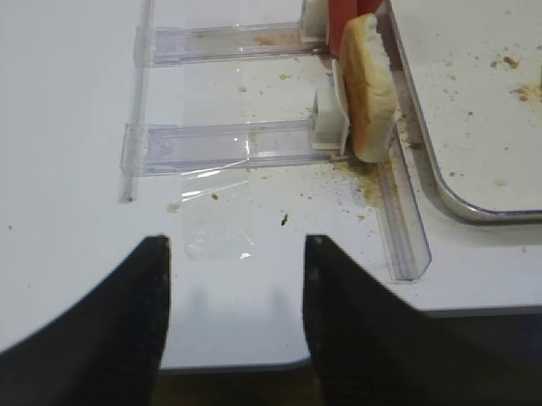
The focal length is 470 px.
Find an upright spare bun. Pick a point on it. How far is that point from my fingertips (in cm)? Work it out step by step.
Where the fingertips would meet: pixel (237, 268), depth ≈ 12.1 cm
Upright spare bun: pixel (369, 84), depth ≈ 25.3 cm
Ahead = object depth - fingertip depth = 25.3 - 12.1 = 13.2 cm
Right of the fingertips ≈ 7.1 cm
Down from the fingertips ≈ -6.8 cm
Straight-line distance = sqrt(ahead^2 + right^2 + down^2) = sqrt(13.2^2 + 7.1^2 + (-6.8)^2) = 16.5 cm
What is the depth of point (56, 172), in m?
0.328
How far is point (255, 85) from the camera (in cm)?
36.1
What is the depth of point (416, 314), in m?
0.080
